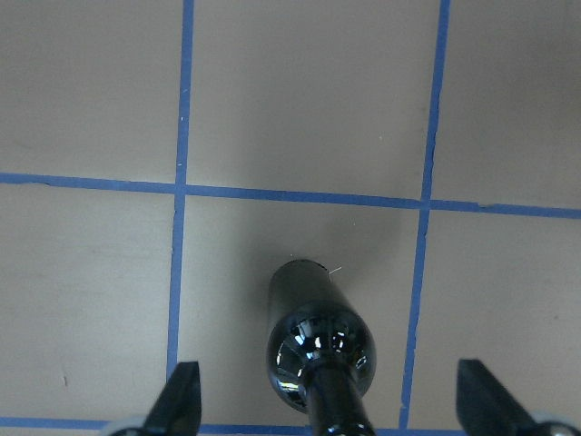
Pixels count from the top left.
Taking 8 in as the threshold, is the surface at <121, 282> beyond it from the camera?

Yep

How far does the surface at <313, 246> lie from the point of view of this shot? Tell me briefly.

Looks like 17.1 in.

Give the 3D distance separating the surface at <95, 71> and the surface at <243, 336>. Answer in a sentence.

It's about 11.9 in.

